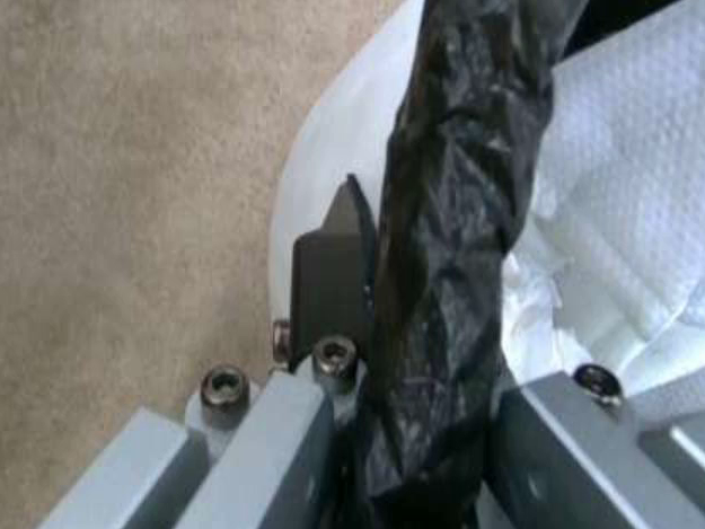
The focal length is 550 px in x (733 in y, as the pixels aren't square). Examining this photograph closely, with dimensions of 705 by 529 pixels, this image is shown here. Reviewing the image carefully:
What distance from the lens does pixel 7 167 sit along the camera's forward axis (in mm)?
421

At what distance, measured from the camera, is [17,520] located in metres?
0.37

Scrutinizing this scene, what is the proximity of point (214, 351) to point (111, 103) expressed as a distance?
18.8 cm

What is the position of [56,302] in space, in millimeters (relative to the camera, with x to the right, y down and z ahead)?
(-229, 22, 415)

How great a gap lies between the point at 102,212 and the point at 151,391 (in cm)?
11.9

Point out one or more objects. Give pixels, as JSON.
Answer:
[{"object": "bin", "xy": [455, 156]}]

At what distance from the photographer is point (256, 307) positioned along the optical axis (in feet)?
1.58

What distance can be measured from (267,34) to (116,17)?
0.481 feet

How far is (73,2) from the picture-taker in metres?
0.48

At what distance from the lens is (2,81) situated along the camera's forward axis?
0.43 metres

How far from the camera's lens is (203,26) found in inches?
20.66

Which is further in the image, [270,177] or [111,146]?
[270,177]

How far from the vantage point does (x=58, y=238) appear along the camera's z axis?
0.43 meters

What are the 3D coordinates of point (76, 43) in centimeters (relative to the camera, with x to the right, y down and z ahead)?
(-24.6, -14.7, 46.8)

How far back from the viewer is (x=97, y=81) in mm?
468

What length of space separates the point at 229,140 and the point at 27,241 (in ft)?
0.60

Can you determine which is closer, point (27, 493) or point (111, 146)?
point (27, 493)
